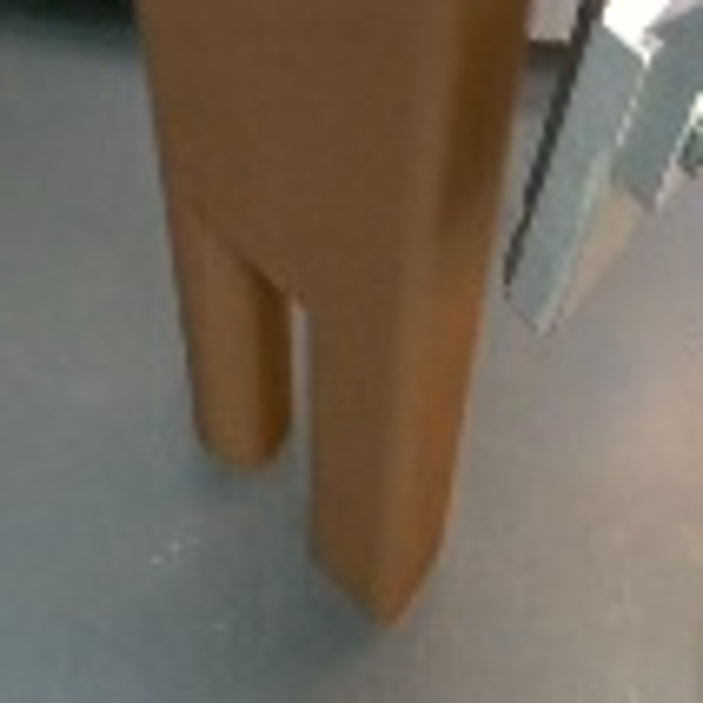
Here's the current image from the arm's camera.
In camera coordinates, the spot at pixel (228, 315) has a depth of 20.5 centimetres.
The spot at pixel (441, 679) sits 22.9 centimetres from the camera.
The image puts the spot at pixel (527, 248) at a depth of 12.8 centimetres.
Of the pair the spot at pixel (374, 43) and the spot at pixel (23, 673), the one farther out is the spot at pixel (23, 673).
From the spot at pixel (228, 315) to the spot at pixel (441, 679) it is 7.5 centimetres.
